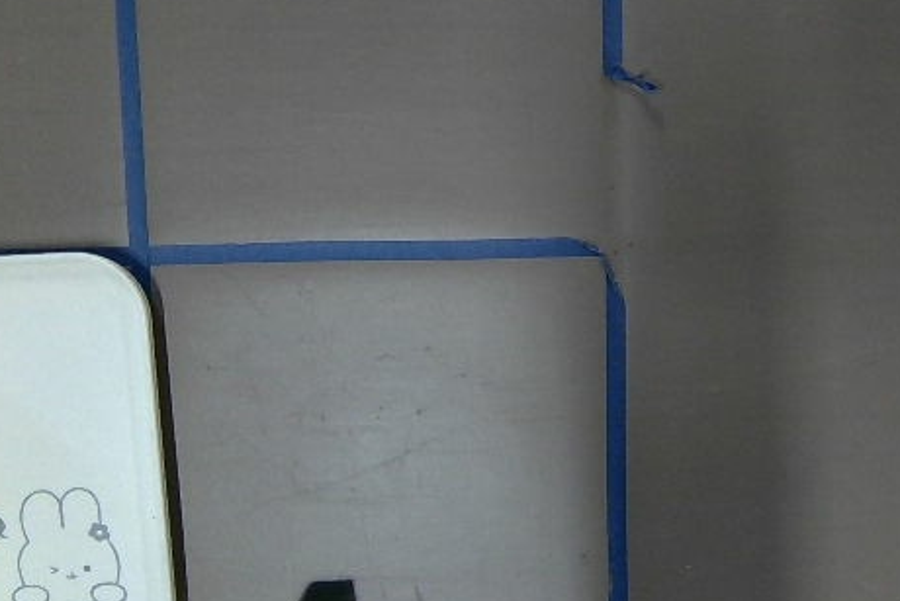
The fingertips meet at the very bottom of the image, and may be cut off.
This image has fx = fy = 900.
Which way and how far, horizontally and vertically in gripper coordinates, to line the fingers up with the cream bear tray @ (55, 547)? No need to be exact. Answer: To line the gripper up with the cream bear tray @ (55, 547) in its own frame, it should move 28 centimetres left and 12 centimetres down.
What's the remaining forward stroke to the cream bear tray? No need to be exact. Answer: For the fingertips to be even with the cream bear tray, the arm must advance 30 centimetres.
